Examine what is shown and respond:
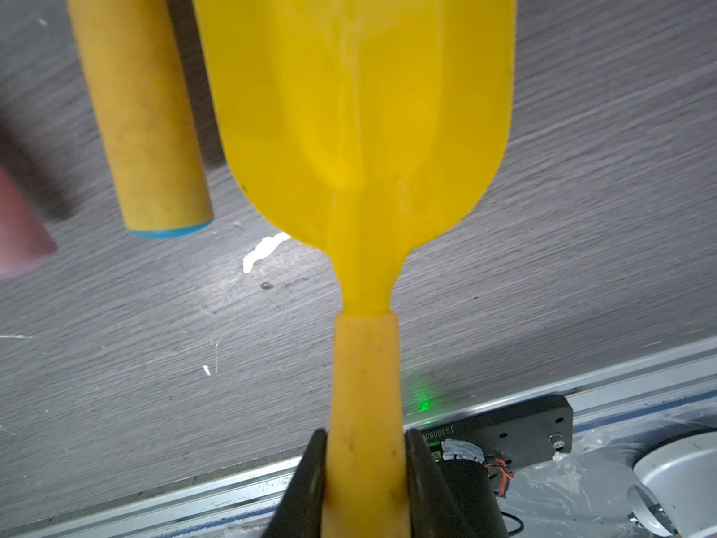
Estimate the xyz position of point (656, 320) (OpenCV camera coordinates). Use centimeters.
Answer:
(17.2, 2.8, 16.6)

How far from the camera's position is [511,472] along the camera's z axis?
22.9cm

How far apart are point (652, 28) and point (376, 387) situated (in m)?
0.141

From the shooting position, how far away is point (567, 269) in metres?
0.147

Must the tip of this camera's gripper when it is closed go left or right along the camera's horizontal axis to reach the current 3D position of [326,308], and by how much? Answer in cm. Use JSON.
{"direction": "left", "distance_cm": 2.1}

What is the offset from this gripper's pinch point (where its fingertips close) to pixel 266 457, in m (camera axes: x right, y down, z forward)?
(-0.075, 0.084, 0.139)

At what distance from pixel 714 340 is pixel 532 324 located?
0.400 feet

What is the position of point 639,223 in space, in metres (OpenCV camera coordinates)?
(0.130, -0.019, 0.134)

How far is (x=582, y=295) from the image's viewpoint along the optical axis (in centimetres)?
15.5

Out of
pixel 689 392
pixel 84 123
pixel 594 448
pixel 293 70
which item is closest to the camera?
pixel 293 70

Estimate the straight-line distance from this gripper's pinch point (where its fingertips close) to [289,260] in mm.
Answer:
82

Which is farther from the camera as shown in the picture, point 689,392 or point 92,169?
point 689,392

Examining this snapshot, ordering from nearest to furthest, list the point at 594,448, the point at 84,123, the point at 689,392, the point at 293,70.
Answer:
the point at 293,70 < the point at 84,123 < the point at 689,392 < the point at 594,448

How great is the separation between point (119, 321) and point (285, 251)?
0.097 metres

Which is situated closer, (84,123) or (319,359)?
(84,123)

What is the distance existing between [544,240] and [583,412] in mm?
149

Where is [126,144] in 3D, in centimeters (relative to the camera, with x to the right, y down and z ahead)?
(-6.6, -3.3, 8.8)

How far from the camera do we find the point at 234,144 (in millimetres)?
88

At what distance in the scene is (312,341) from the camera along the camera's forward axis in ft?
0.560

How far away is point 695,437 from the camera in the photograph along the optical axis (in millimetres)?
221

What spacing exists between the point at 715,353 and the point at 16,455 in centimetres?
48.1

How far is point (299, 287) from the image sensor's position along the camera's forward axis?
151 millimetres

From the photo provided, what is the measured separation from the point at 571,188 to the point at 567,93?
0.117 feet

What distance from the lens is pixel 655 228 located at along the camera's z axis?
13.6 centimetres

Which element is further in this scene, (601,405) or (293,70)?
(601,405)

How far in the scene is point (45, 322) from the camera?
160 millimetres

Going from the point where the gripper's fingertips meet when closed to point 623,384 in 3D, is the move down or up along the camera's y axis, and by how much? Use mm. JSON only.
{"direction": "down", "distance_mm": 22}
